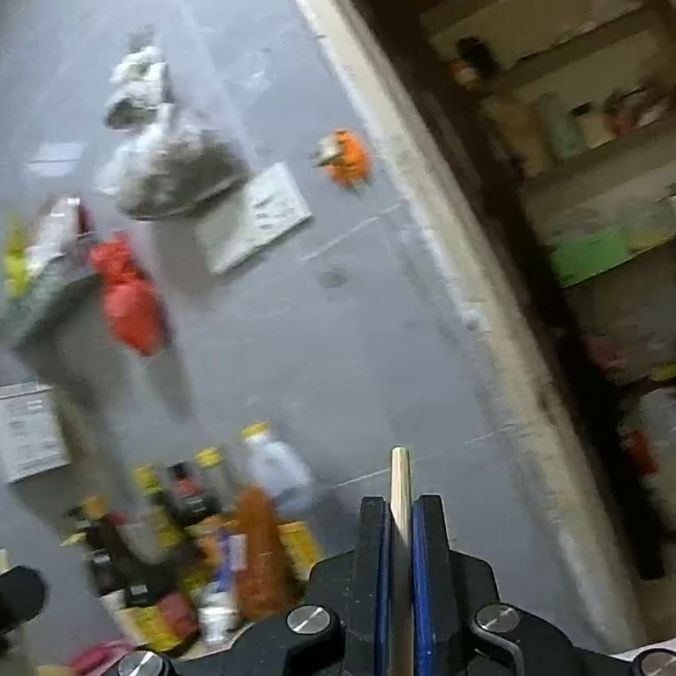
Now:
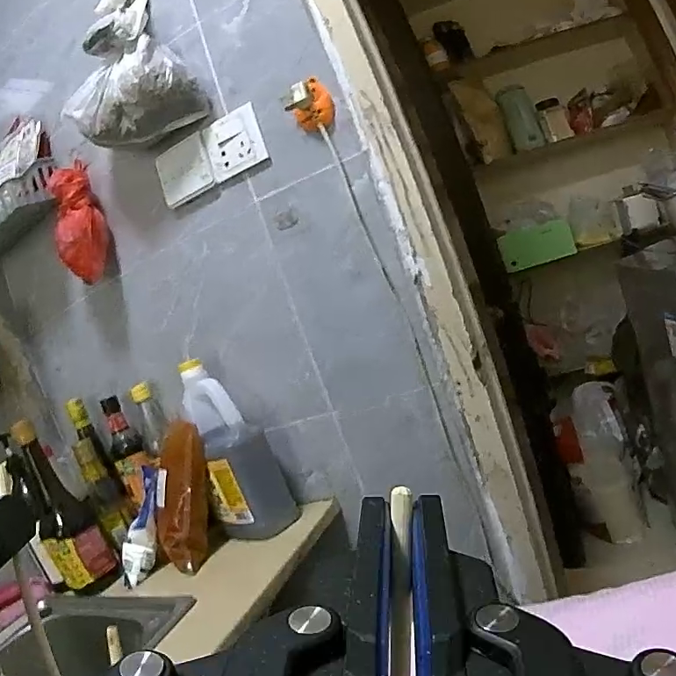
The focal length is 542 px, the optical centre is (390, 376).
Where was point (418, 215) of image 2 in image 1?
[465, 260]
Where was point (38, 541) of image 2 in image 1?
[118, 608]
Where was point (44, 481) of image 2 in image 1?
[120, 550]
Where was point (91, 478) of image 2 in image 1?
[167, 544]
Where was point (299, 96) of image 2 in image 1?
[330, 151]
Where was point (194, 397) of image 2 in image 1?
[262, 461]
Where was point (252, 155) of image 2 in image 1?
[292, 215]
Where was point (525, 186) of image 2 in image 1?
[571, 196]
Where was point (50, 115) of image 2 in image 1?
[86, 187]
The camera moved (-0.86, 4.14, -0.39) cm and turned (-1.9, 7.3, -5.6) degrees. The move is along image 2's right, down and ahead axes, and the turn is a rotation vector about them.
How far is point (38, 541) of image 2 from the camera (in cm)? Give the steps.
Match in image 1: (118, 608)
Lens distortion: too large to triangulate
Depth by eye ≈ 66.4 cm
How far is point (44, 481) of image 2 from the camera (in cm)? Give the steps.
Match in image 1: (120, 550)
Lens distortion: too large to triangulate
Depth by eye ≈ 64.3 cm
